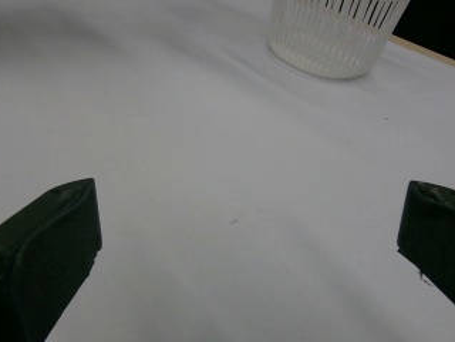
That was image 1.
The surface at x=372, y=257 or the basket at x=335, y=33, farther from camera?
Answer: basket at x=335, y=33
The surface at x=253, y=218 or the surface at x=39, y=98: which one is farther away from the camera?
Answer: surface at x=39, y=98
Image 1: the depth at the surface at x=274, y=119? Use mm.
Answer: 267
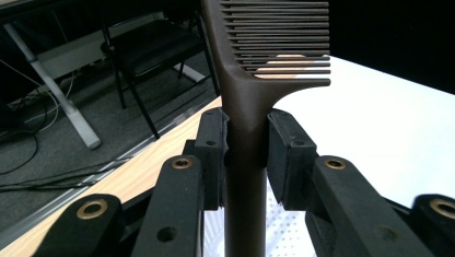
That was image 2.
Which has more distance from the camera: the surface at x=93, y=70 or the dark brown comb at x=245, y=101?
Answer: surface at x=93, y=70
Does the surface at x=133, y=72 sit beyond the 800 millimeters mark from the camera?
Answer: Yep.
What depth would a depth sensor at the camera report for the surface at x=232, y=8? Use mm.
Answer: 99
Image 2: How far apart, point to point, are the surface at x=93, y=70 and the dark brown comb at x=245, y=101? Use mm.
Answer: 1956
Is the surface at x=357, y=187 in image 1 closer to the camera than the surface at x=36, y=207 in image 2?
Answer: Yep.
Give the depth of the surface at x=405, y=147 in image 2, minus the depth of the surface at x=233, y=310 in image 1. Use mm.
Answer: 194
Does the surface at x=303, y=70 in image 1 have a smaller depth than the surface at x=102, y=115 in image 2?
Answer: Yep.
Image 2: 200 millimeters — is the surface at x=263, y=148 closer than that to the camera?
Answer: Yep.
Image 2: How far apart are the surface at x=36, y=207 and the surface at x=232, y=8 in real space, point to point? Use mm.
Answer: 1322
